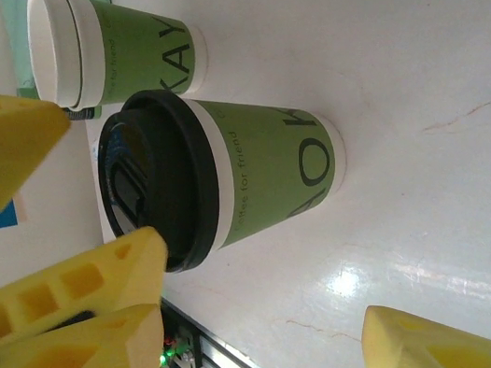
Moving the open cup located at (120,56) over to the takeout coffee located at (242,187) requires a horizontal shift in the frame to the right.
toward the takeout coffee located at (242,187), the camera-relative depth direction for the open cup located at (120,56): closer
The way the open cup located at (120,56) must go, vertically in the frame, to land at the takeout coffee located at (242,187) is down.
